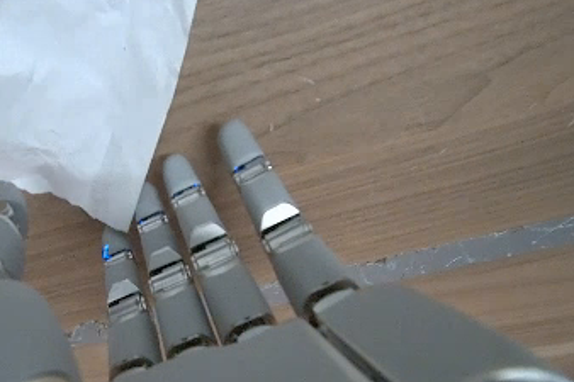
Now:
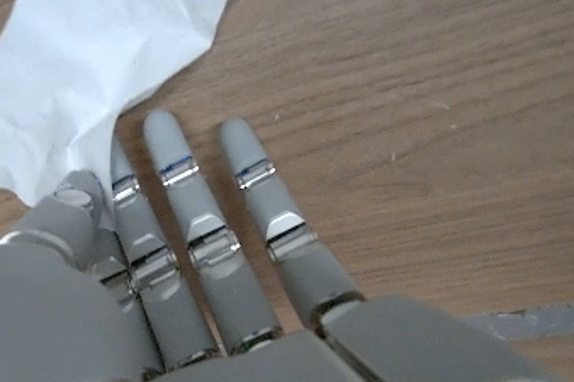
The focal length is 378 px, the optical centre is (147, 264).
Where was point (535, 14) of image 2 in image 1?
[372, 0]
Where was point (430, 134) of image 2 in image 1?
[300, 107]
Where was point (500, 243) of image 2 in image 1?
[362, 202]
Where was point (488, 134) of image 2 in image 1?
[345, 106]
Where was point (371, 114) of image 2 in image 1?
[249, 89]
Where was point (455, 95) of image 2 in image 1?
[317, 71]
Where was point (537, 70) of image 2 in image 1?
[378, 49]
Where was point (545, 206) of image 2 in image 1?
[393, 168]
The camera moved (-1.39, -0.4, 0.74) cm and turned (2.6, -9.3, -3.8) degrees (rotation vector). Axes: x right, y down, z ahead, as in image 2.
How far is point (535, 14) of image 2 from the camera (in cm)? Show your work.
Same point in image 1: (372, 0)
Lens distortion: small, but non-square pixels can throw off triangulation
Depth by eye ≈ 12.7 cm
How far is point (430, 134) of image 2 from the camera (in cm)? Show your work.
Same point in image 1: (300, 107)
Lens distortion: small, but non-square pixels can throw off triangulation
Depth by eye ≈ 15.0 cm
